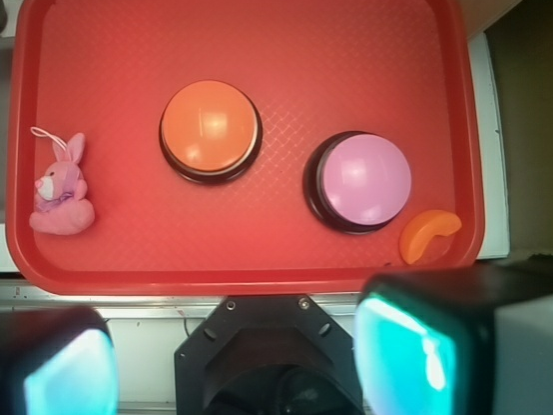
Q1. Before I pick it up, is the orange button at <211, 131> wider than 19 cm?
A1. No

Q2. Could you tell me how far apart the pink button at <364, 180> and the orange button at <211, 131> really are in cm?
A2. 12.4 cm

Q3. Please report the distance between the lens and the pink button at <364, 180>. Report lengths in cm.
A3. 25.1 cm

